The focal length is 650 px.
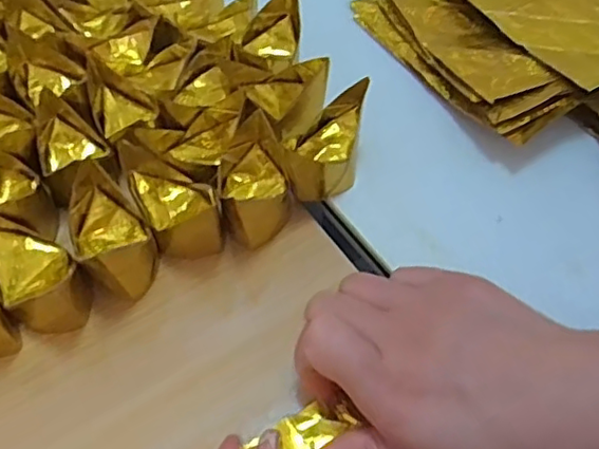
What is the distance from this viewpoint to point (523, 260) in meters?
0.31

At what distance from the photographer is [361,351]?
245 mm

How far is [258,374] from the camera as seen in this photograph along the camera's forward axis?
0.975 ft

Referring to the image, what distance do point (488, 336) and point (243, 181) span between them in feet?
0.48

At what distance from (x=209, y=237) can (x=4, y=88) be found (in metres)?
0.13

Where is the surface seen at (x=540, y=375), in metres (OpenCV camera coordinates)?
(0.087, 0.054, 0.228)

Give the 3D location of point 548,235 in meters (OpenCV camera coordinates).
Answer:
(0.125, 0.005, 0.316)

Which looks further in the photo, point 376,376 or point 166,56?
point 166,56

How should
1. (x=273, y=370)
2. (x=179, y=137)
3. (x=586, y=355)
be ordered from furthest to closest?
(x=179, y=137), (x=273, y=370), (x=586, y=355)

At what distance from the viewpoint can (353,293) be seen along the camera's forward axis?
278 mm

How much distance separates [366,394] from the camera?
243 millimetres

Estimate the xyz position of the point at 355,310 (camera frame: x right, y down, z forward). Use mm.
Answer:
(23, 35, 268)

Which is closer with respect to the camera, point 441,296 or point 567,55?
point 441,296

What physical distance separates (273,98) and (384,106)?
0.220 feet

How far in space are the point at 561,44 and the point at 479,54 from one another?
0.05 meters

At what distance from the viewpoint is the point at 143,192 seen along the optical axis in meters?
0.32

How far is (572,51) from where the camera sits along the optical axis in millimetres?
357

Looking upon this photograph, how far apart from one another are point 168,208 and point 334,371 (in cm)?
12.1

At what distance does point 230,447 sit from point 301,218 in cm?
11.9

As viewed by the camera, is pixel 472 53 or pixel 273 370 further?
pixel 472 53

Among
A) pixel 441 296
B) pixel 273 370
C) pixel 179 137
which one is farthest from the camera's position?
pixel 179 137

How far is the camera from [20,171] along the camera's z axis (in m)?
0.33

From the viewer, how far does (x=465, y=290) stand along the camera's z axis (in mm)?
266
